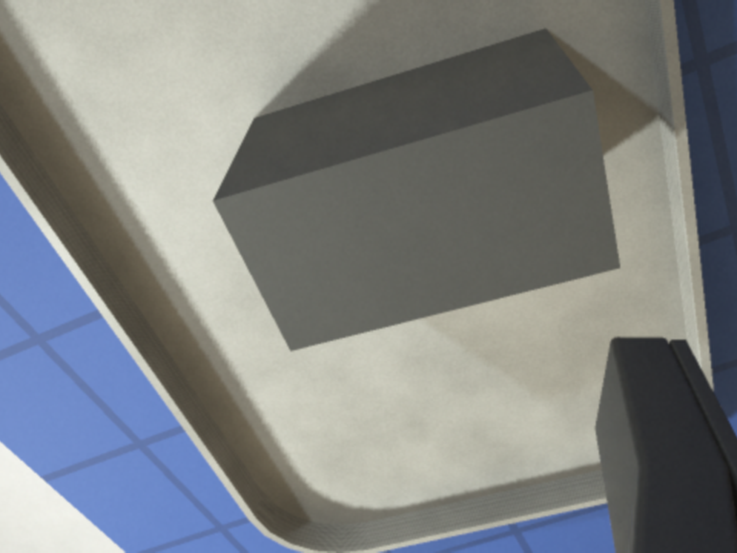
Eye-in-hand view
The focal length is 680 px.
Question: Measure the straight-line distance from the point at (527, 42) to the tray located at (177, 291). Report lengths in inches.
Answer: 5.3 inches

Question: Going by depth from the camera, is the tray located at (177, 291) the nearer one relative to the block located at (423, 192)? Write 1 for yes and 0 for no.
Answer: 0

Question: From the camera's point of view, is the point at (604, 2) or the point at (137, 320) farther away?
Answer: The point at (137, 320)

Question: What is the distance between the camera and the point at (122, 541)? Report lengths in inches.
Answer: 12.2 inches

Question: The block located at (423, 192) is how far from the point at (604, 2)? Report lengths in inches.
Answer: 3.0 inches

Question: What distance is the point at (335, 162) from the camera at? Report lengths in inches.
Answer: 5.8 inches

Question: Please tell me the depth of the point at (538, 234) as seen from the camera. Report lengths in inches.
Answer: 6.0 inches

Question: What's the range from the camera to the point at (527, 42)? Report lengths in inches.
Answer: 6.8 inches

